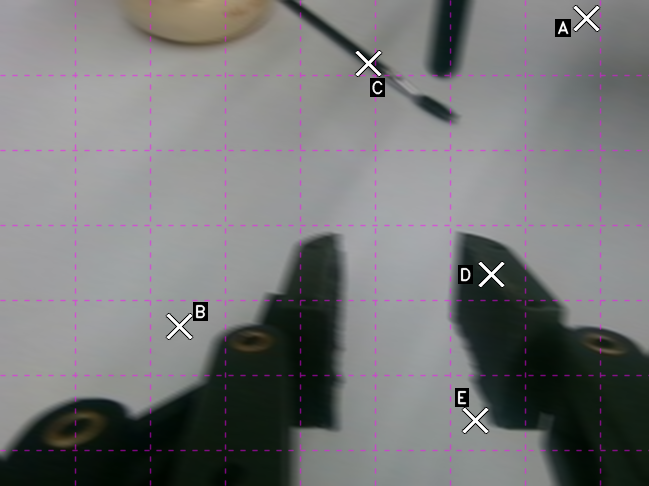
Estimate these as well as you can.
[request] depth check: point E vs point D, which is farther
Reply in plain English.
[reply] Point E lies farther out.
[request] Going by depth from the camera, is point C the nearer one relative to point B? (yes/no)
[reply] no
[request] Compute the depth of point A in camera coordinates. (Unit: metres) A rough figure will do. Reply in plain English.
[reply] I'd estimate 0.32 meters.
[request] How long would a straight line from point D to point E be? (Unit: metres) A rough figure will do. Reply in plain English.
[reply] Best guess: 0.12 meters.
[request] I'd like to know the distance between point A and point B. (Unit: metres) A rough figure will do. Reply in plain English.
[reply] About 0.36 meters apart.
